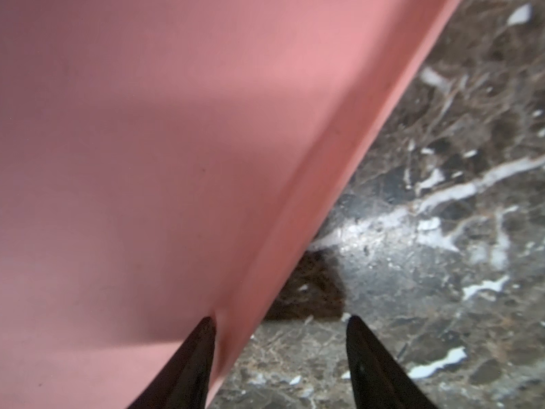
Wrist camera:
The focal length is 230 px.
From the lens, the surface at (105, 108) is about 0.07 m away.
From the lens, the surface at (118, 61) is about 0.07 m away.
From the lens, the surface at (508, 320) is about 0.10 m away.
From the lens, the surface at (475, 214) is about 0.09 m away.
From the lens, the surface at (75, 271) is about 0.09 m away.
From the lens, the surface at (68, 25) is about 0.07 m away.
